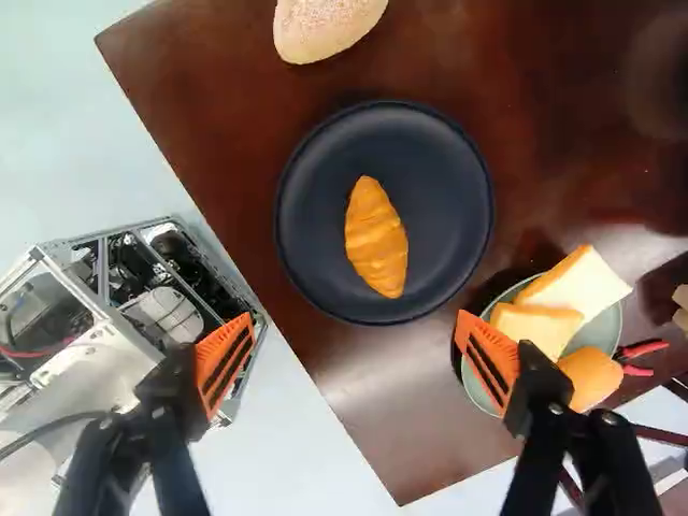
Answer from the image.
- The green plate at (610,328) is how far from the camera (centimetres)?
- About 37.9 centimetres from the camera.
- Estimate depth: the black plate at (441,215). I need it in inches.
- 12.2 inches.
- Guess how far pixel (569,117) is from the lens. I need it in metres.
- 0.294 metres.
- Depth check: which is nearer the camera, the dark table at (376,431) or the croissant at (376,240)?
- The croissant, by the look of it.
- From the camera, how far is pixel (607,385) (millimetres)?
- Somewhere near 347 millimetres.
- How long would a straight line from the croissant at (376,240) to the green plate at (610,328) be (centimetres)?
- roughly 39.8 centimetres
